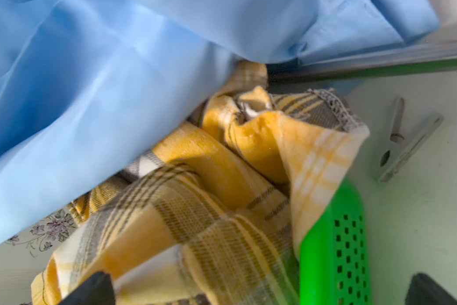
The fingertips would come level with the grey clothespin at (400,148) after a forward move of 4.3 inches.
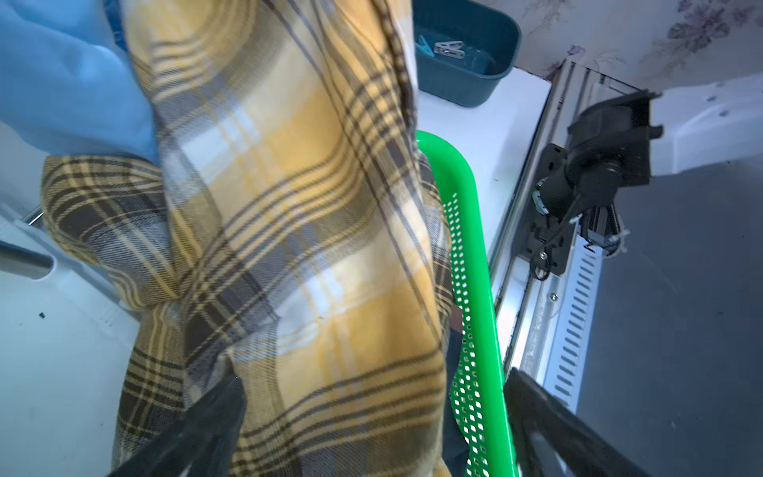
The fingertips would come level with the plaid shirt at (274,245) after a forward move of 2.2 inches.
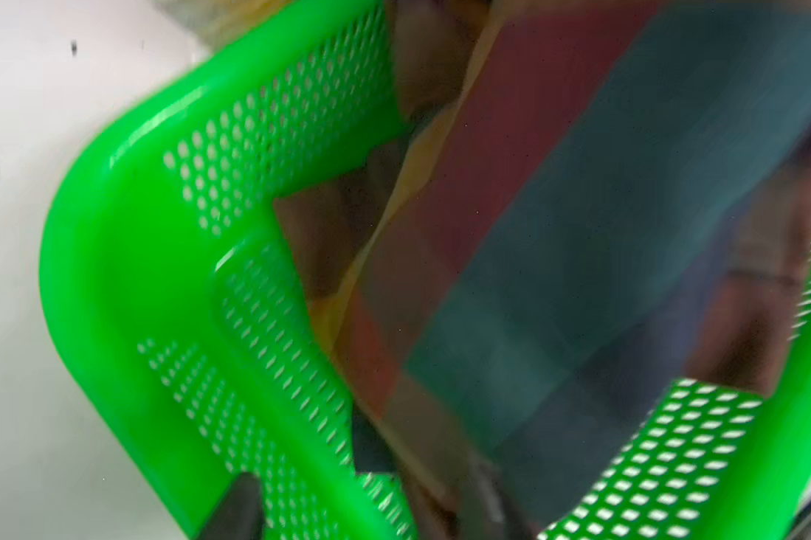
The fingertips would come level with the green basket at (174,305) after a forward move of 5.0 inches.
